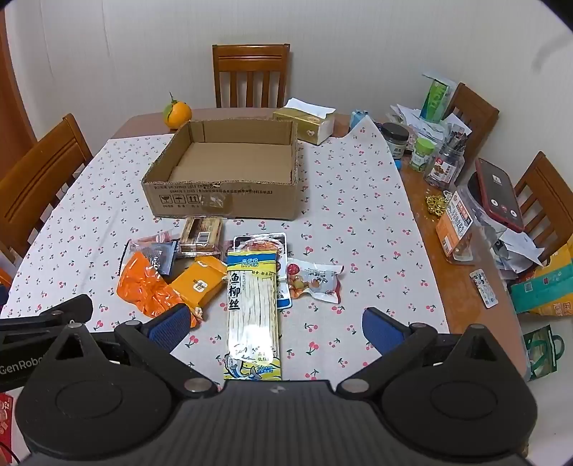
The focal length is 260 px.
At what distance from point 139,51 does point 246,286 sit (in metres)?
1.51

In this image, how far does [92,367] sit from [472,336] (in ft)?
0.38

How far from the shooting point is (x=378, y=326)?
0.11 meters

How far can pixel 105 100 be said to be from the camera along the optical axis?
1.25m

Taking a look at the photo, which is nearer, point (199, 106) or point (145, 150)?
point (145, 150)

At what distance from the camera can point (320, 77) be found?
121.6 centimetres

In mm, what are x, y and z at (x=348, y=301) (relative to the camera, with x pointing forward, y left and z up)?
(360, -101, -79)

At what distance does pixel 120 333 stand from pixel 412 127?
1.28 m

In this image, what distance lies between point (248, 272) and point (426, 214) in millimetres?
381

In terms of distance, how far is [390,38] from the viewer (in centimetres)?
98.4

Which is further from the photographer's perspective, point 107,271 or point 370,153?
point 370,153

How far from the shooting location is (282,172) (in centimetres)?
52.1

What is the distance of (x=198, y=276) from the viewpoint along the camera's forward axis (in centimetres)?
34.6

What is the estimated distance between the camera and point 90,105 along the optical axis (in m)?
1.25

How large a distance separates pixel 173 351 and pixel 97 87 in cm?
172.7

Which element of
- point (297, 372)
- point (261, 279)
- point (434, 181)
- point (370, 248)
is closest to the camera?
point (297, 372)

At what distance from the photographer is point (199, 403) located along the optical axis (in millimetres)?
48

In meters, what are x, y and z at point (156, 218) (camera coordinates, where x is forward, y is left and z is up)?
(0.448, 0.218, 0.049)

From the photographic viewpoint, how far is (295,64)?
1.17m

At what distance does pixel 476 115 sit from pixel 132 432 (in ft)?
5.25

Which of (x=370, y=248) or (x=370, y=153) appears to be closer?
(x=370, y=248)

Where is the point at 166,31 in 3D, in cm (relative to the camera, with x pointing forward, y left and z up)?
(97.5, 58.3, 112.5)

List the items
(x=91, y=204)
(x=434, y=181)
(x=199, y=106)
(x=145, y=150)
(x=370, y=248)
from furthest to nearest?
(x=199, y=106)
(x=145, y=150)
(x=434, y=181)
(x=91, y=204)
(x=370, y=248)
